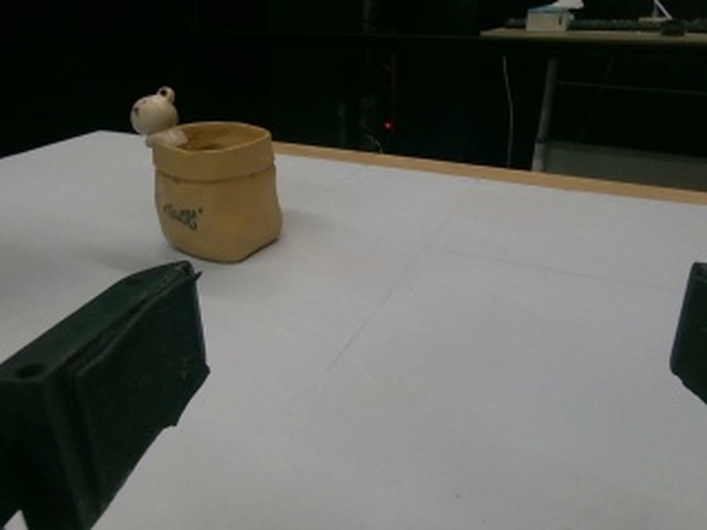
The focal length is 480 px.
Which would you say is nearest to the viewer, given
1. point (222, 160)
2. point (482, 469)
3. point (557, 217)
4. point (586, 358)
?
point (482, 469)

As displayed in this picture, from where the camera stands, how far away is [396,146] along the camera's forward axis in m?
2.070

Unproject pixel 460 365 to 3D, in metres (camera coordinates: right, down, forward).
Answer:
(0.053, 0.049, 0.232)

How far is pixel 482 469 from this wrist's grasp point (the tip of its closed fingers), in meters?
0.104

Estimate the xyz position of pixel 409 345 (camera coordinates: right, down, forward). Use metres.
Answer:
(0.030, 0.042, 0.248)

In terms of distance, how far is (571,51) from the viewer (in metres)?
0.978

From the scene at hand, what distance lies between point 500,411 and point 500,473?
0.032m

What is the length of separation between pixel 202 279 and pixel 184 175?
0.215 feet

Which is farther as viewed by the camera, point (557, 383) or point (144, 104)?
point (144, 104)

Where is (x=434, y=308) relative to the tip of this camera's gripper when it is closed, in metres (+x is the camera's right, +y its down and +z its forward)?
(0.028, 0.018, 0.164)

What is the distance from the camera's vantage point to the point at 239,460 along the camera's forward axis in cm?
19.2

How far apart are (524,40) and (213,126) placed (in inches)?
35.45

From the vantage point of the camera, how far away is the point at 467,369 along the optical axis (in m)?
0.229

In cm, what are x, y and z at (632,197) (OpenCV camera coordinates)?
(27.3, -6.6, 44.6)

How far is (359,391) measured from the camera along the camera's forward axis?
0.220m

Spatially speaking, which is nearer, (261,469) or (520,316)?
(261,469)

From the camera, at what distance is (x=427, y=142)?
1.887 meters

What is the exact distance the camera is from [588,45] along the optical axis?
0.957 metres

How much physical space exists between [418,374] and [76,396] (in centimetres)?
18.2

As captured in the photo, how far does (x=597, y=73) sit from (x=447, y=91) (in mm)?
501

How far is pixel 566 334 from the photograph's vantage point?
0.813ft

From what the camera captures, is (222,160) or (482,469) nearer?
(482,469)

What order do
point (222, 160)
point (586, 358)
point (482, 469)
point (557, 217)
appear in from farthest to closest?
point (557, 217) → point (222, 160) → point (586, 358) → point (482, 469)

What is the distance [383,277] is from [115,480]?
246 millimetres

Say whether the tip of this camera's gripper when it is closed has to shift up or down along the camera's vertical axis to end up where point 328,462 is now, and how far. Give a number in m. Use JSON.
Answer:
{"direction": "down", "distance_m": 0.070}

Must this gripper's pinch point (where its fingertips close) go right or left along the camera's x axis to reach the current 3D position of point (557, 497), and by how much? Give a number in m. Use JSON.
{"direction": "right", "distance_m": 0.055}

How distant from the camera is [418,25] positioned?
1.740 m
